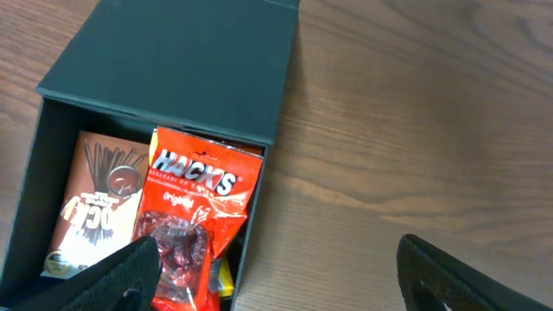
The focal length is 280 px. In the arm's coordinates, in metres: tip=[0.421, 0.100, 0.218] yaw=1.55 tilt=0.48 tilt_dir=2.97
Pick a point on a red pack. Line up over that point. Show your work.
Red pack: pixel (202, 173)
Spot straight below the gripper: (259, 200)
Gap right in the picture ~ -0.052 m
Gap up in the picture ~ 0.024 m
Picture right, in the arm's axes = (cos(yaw), sin(yaw)) = (cos(1.55), sin(1.55)) = (0.021, 1.000)
Picture up, in the arm's axes = (-sin(yaw), cos(yaw)) = (-1.000, 0.021)
Move = gap right * picture right + gap up * picture up = -0.052 * (0.021, 1.000) + 0.024 * (-1.000, 0.021) = (-0.025, -0.051) m
Target = tip + move = (0.421, 0.100) + (-0.025, -0.051) = (0.396, 0.049) m
Distance to move = sqrt((-0.025)**2 + (-0.051)**2) = 0.057 m
Lined up before moving (within 0.02 m)? 0.057 >= 0.02, so no
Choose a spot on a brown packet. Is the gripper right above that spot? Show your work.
Brown packet: pixel (92, 232)
Spot straight below the gripper: (259, 200)
Gap right in the picture ~ -0.165 m
Gap up in the picture ~ -0.037 m
Picture right, in the arm's axes = (cos(yaw), sin(yaw)) = (cos(1.55), sin(1.55)) = (0.021, 1.000)
Picture up, in the arm's axes = (-sin(yaw), cos(yaw)) = (-1.000, 0.021)
Move = gap right * picture right + gap up * picture up = -0.165 * (0.021, 1.000) + (-0.037) * (-1.000, 0.021) = (0.034, -0.166) m
Target = tip + move = (0.421, 0.100) + (0.034, -0.166) = (0.455, -0.066) m
Distance to move = sqrt(0.034**2 + (-0.166)**2) = 0.169 m
Lined up (within 0.02 m)? 0.169 >= 0.02, so no
